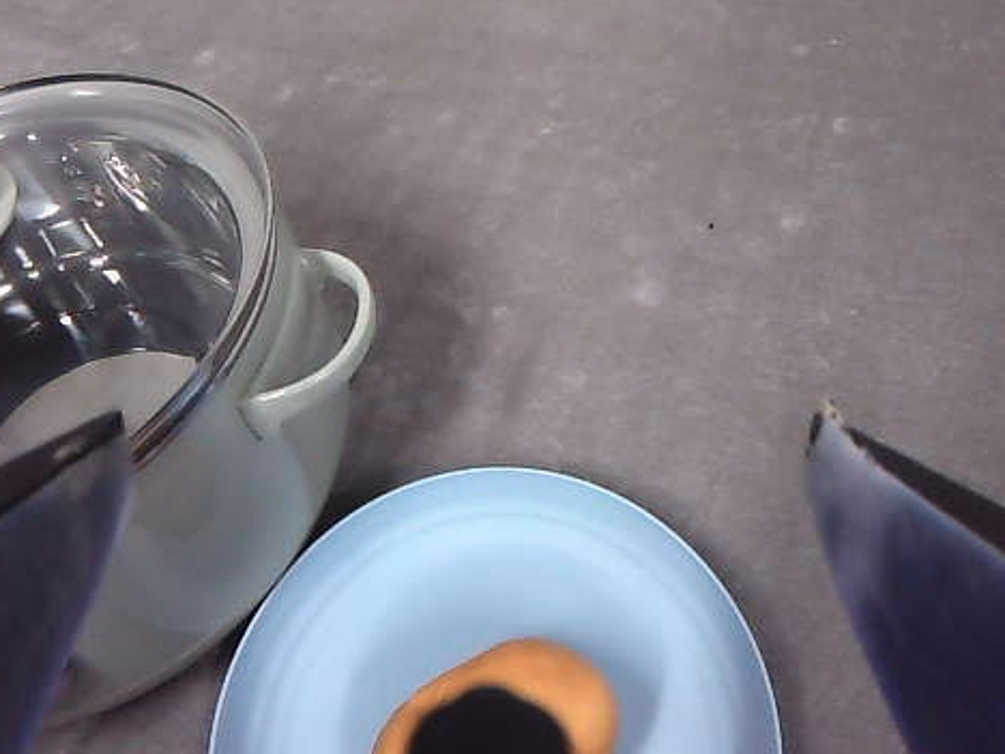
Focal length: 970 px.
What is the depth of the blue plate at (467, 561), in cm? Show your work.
Actual span ≈ 18.4 cm
Edges: (256, 619), (741, 619)
Span in the image = 741 − 256 = 485 px
Distance from the camera = focal length × actual span / span in the image = 970 × 18.4 / 485 = 36.8 cm
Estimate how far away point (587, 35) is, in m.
0.639
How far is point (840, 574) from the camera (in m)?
0.122
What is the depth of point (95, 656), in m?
0.329
